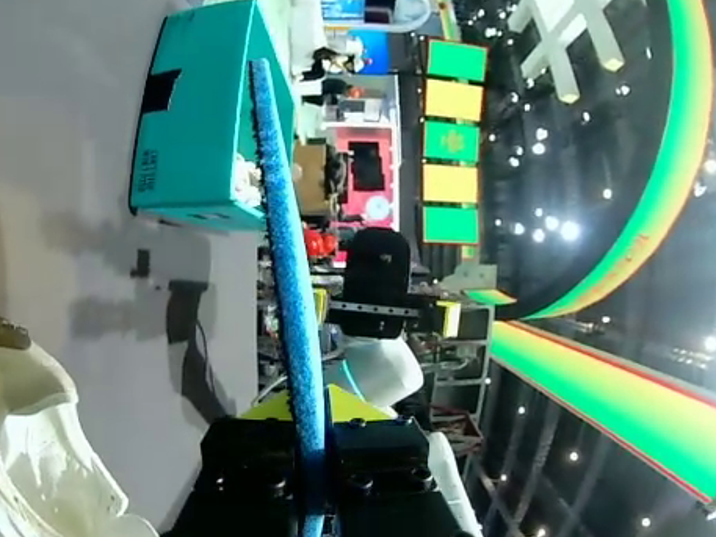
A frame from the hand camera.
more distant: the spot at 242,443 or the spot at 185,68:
spot at 185,68
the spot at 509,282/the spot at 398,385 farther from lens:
spot at 509,282
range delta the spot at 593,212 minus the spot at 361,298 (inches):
158
